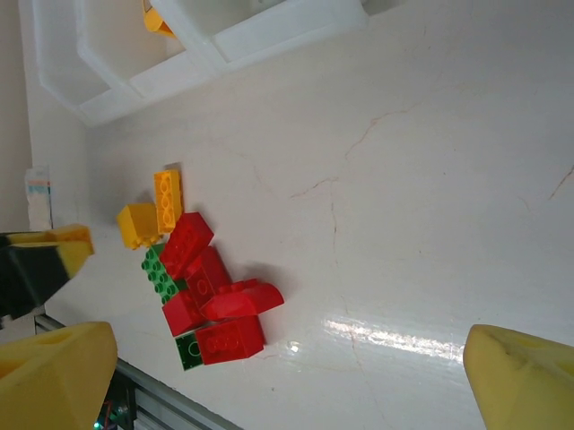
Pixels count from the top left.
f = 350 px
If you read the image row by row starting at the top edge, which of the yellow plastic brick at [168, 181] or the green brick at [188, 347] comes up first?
The yellow plastic brick
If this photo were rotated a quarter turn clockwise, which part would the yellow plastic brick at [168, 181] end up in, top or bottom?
Top
